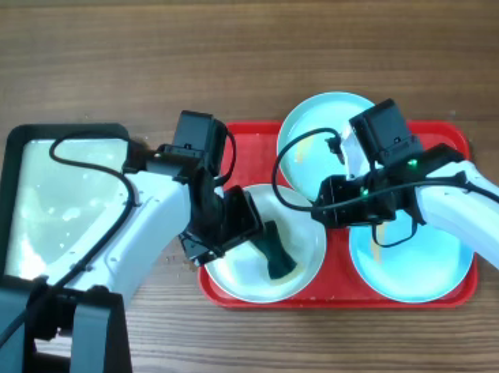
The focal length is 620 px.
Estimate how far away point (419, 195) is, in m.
0.641
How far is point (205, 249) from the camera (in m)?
0.788
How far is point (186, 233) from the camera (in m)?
0.800
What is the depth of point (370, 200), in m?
0.773
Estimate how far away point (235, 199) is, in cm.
79.7
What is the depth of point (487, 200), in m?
0.568
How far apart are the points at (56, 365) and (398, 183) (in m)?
0.376
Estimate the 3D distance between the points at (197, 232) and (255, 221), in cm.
8.0
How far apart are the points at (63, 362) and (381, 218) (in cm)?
46.6
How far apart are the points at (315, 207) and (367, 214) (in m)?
0.105
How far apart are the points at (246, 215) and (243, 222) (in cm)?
0.9
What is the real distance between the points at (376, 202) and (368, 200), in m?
0.012
